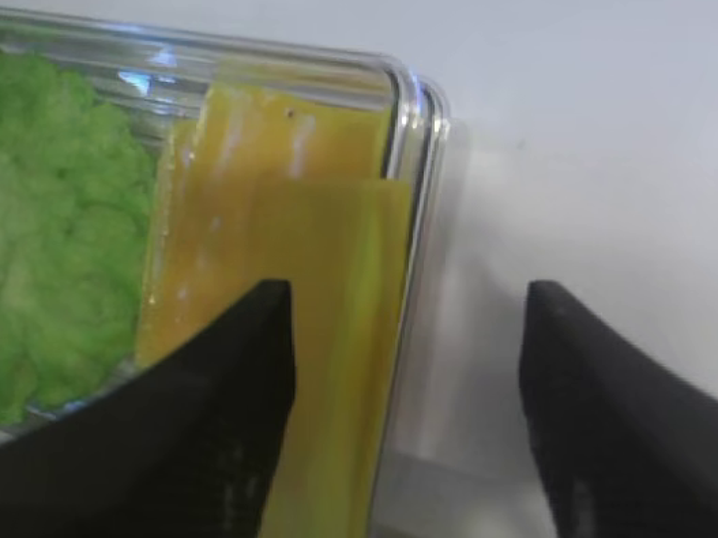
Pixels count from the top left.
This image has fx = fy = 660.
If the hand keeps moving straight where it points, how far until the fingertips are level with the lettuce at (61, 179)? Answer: 9.3 cm
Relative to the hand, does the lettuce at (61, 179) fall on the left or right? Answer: left
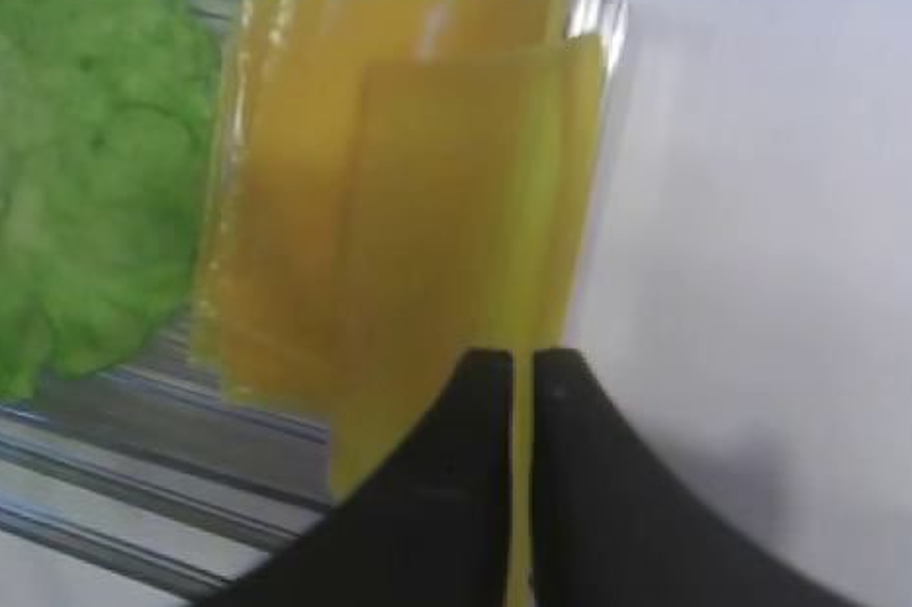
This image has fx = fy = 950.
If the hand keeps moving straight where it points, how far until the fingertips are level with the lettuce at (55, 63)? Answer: 11.8 cm
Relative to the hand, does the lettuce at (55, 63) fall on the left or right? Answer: left
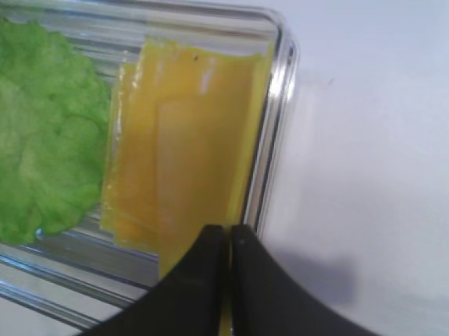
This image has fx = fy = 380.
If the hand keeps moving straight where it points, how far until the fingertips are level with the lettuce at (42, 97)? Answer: 9.9 cm
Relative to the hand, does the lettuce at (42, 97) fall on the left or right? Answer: left
